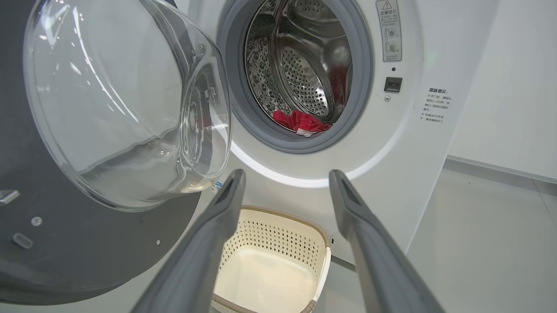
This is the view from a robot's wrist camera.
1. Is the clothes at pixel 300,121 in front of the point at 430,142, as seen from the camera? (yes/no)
No.
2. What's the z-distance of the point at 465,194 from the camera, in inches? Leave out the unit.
28.9
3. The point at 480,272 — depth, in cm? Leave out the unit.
50.2
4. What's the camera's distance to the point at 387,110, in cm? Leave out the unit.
32.4
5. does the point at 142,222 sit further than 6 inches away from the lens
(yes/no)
Yes.
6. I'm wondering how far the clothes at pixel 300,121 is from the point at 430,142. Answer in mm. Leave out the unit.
259
